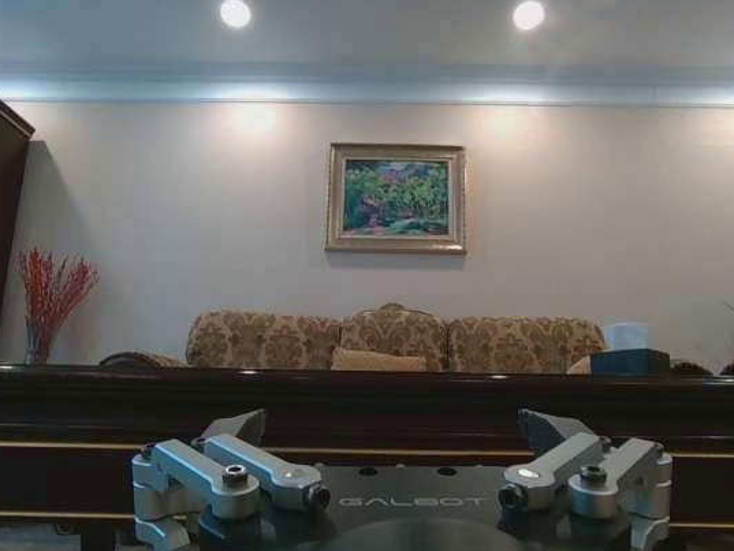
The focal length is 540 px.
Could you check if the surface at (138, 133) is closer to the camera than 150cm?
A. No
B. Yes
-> A.
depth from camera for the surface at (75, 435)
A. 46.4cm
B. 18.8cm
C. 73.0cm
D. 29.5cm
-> C.
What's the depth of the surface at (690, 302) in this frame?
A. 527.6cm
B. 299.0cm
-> B.
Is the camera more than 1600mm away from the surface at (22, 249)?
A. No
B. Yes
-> B.
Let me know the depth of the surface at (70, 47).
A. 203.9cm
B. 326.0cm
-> B.
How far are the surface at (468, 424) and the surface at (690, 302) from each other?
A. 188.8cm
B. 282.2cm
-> B.
